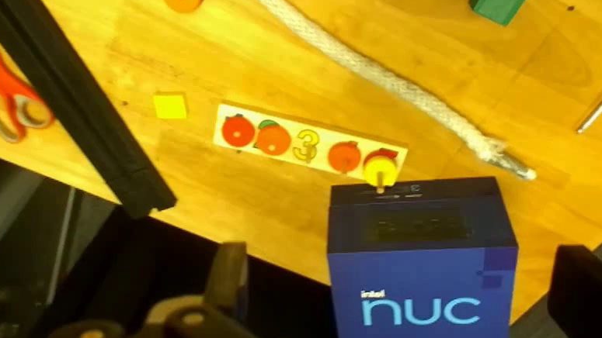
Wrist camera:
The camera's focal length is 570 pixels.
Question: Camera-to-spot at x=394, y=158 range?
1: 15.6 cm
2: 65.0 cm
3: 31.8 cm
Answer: 2: 65.0 cm

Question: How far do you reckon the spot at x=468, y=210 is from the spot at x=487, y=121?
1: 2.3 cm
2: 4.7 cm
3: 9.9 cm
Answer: 3: 9.9 cm

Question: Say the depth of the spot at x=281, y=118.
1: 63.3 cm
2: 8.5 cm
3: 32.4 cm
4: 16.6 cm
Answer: 1: 63.3 cm

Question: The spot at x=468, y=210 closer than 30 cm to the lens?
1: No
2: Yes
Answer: 1: No

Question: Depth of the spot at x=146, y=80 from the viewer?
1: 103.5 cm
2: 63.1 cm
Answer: 2: 63.1 cm

